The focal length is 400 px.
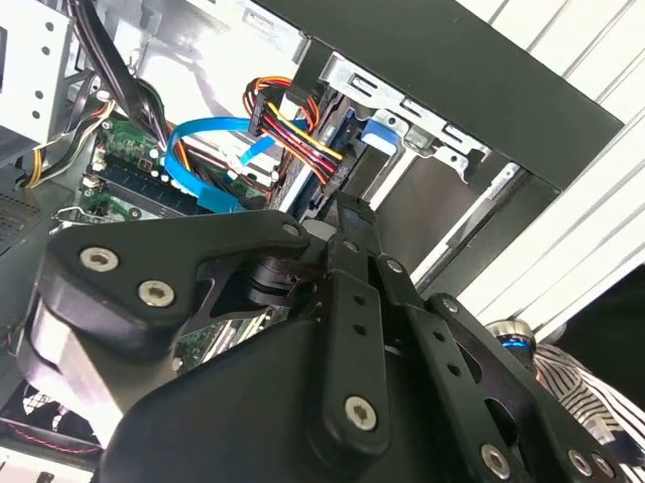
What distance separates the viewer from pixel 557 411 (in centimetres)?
9.2

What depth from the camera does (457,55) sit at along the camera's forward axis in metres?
0.15

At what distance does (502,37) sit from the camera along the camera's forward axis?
0.15 metres

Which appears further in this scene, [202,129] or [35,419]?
[35,419]

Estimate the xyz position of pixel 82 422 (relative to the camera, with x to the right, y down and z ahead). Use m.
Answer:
(-0.209, 0.160, 0.346)

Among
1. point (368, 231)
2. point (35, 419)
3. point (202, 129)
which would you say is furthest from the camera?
point (35, 419)

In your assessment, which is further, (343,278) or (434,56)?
(434,56)

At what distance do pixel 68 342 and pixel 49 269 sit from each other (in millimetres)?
13

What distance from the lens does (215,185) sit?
0.30 metres

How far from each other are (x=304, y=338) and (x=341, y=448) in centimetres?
2.8

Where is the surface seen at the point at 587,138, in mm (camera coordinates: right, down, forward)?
(113, -43, 167)

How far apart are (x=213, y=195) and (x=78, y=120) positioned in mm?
165

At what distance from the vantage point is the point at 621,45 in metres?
0.31

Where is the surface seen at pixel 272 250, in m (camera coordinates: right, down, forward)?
(-0.012, 0.003, 0.104)

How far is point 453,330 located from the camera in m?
0.11

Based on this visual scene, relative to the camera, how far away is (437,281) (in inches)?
8.30

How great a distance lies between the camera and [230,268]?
9.7 centimetres

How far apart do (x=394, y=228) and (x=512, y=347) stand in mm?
235

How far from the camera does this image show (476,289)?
44.0 cm

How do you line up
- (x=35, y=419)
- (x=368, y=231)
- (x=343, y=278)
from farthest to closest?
(x=35, y=419)
(x=368, y=231)
(x=343, y=278)

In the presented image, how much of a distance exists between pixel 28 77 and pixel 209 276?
0.15 metres

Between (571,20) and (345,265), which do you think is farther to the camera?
(571,20)

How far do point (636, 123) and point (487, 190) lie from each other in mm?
253
